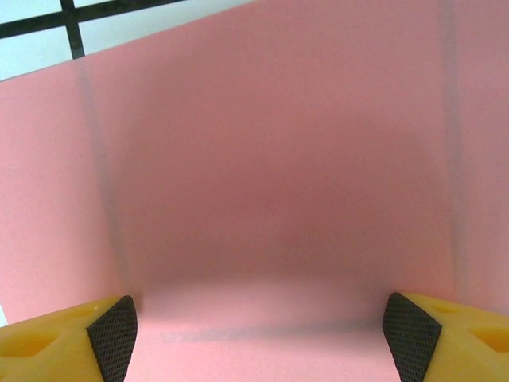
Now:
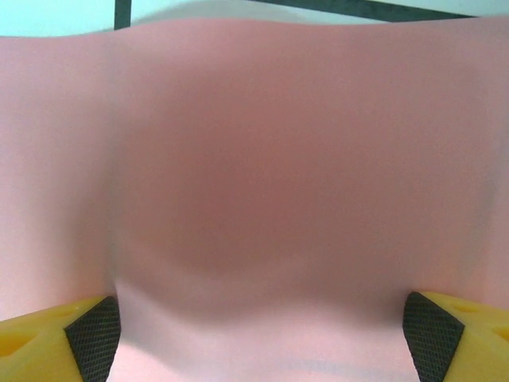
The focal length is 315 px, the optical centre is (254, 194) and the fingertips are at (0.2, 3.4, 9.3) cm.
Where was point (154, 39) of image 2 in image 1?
[114, 61]
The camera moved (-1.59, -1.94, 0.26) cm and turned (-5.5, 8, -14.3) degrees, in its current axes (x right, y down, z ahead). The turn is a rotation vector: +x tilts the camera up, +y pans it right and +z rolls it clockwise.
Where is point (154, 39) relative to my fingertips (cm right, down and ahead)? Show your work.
In image 1: (114, 61)
Lens distortion: small
Corrected for the turn = (114, 61) rotated by (5.5, -8, 14.3) degrees = (96, -28)
Disparity in y = -28 - 39 = -67 px
Pixels from centre = -28 - 194 = -222 px
Depth = (focal length * move down - pixels from centre * move ahead) / disparity = (315 * (-1.94) - (-222) * 0.26) / (-67) = (-611.1 - (-57.72)) / (-67) = -553.38 / (-67) = 8.3 cm
Right of the camera = (x - centre x) * depth / focal length = (154 - 254) * 8.3 / 315 = -2.6 cm
Down from the camera = (y - centre y) * depth / focal length = (39 - 194) * 8.3 / 315 = -4.1 cm
Offset = (right, down, depth) - fingertips = (-2.6, -4.1, 8.3) - (0.2, 3.4, 9.3) = (-2.8, -7.5, -1.0) cm
Between the fingers? no
